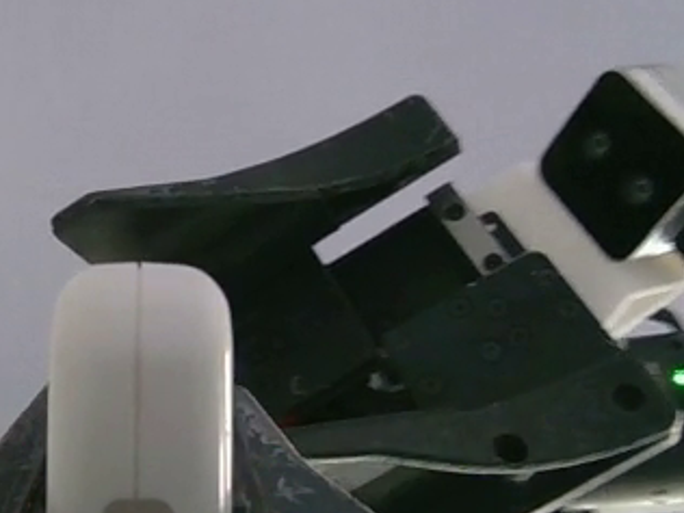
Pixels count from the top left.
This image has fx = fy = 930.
Please estimate how far the spot at pixel column 98, row 226 lies from the spot at pixel column 113, row 278. I need it in cm. A rough figure will do. Number only.
14

Does the spot at pixel column 514, row 262 sit beyond the 12 cm mark from the camera? Answer yes or no.
Yes.

Distance from camera to the spot at pixel column 117, row 317: does it exceed 16 cm? Answer yes or no.
No.

Compared to the spot at pixel column 76, row 403, how much farther from the lens is the spot at pixel column 366, row 477? I need it in cm. A rough figure will do. Number only.
14

What depth does the camera see the spot at pixel column 113, row 278 at? I need it in cm. A rough figure will do. Number only.
8

